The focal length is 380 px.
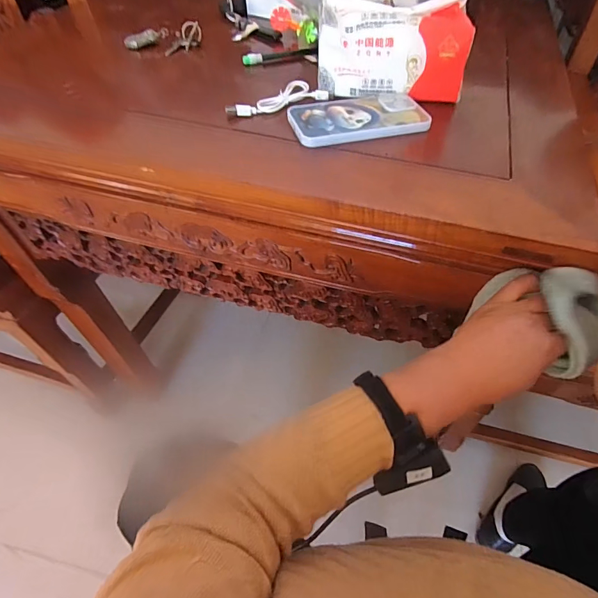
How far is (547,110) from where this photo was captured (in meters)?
0.463

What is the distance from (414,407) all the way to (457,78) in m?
0.394

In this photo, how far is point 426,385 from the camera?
31.5 centimetres

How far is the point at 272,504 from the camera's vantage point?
27.3cm

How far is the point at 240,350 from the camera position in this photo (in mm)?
1283

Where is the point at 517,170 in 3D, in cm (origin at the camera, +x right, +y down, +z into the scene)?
(22.8, -13.3, 37.9)

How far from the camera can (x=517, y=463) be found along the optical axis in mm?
971

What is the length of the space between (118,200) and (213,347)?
0.845 metres

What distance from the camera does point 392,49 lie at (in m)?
0.438

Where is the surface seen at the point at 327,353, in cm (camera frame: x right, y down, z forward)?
(9.9, 17.7, 121.3)

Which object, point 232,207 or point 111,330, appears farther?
point 111,330

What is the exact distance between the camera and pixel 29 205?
56.2 centimetres

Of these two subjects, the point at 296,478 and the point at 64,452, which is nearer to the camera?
the point at 296,478

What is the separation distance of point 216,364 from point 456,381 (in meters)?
1.035

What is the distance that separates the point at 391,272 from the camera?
424mm

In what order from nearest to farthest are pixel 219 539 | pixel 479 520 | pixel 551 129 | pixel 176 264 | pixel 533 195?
pixel 219 539 → pixel 533 195 → pixel 551 129 → pixel 176 264 → pixel 479 520

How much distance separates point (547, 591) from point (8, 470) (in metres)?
1.640

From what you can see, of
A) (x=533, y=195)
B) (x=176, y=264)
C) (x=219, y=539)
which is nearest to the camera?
(x=219, y=539)

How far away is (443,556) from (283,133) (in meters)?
0.442

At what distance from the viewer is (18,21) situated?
0.885 meters

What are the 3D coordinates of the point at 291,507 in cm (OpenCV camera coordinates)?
(-0.4, 15.5, 27.5)

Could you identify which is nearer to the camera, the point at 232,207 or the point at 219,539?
the point at 219,539

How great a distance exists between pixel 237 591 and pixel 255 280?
1.193ft
